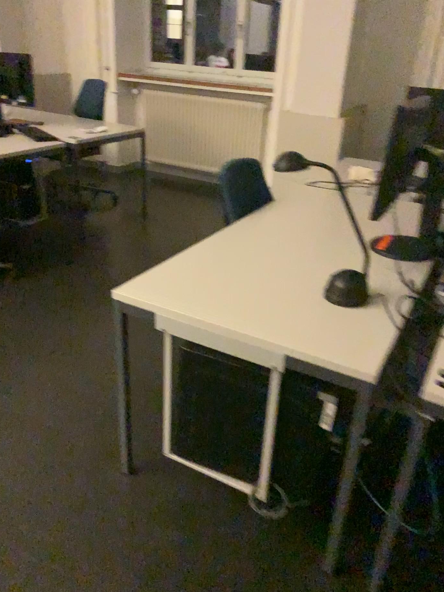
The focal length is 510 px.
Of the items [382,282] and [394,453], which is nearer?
[382,282]

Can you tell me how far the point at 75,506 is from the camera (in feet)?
5.62

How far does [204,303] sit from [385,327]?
0.51m

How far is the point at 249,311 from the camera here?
1462 millimetres

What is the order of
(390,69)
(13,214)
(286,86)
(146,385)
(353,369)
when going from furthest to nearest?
(286,86), (390,69), (13,214), (146,385), (353,369)

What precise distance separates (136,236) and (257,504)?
105 inches

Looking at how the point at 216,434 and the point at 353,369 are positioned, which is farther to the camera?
the point at 216,434

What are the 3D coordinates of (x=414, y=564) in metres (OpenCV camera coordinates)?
(0.59, 0.83, 1.59)

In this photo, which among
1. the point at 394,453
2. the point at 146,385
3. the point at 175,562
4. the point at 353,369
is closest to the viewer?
the point at 353,369

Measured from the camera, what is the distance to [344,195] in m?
2.72

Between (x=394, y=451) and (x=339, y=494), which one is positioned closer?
(x=339, y=494)

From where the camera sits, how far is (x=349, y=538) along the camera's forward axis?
1665 millimetres

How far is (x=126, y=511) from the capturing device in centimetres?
171

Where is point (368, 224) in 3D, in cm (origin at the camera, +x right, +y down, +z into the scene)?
(66, -32, 231)

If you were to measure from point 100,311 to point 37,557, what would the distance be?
5.02 feet

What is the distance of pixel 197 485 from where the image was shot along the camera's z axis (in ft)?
5.92

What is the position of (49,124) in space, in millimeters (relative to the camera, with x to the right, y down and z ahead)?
(-1425, -1412, 4229)

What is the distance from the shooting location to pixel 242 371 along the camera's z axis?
4.78 feet

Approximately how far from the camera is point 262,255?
1.83 metres

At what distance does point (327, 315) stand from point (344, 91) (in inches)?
132

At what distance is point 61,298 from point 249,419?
185cm

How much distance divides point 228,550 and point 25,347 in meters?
1.47

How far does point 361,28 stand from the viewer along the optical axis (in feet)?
13.4
